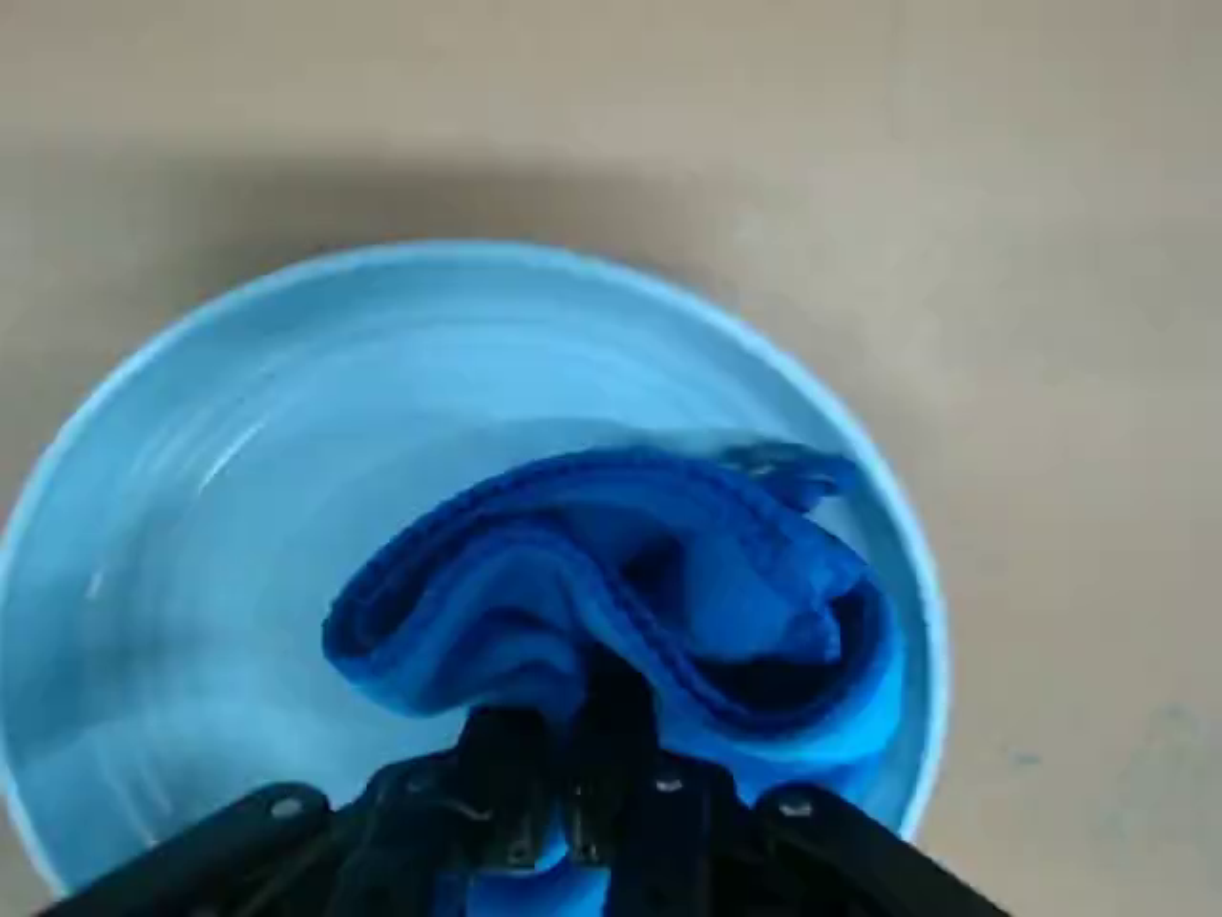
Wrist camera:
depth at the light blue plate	15.9cm
